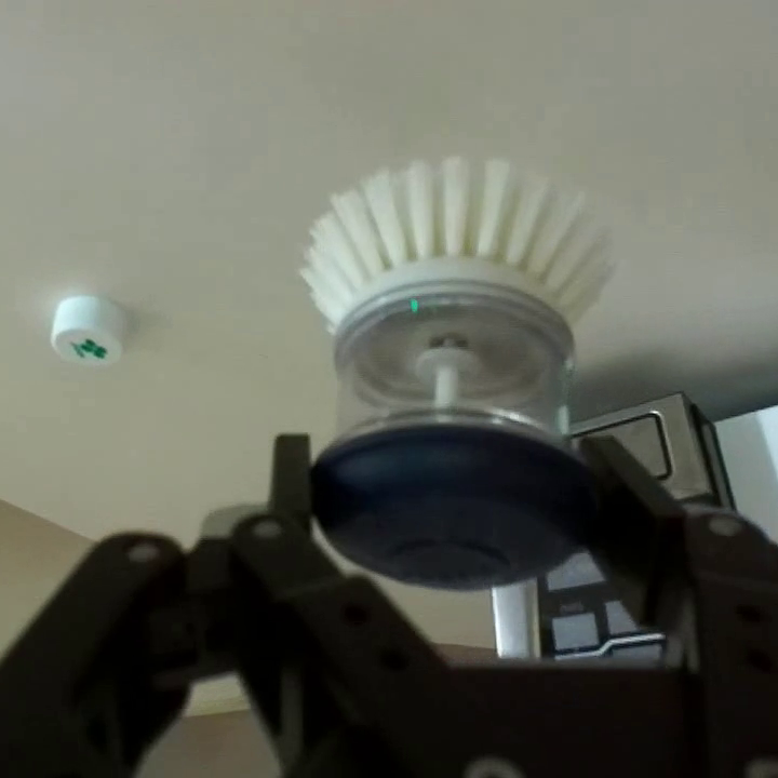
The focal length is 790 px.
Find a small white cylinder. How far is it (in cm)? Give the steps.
Pixel: (86, 321)
Edge pixels: (52, 319), (126, 340)
Apparent size = √((126 − 52)² + (340 − 319)²) = 77 px
Real size ≈ 3.1 cm
Depth = focal length × real size ÷ apparent size = 790 × 3.1 ÷ 77 = 31.8 cm
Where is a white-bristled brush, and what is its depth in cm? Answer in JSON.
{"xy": [453, 346], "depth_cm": 16.2}
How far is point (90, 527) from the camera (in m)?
0.529
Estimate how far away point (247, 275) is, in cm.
30.4
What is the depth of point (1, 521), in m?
0.825
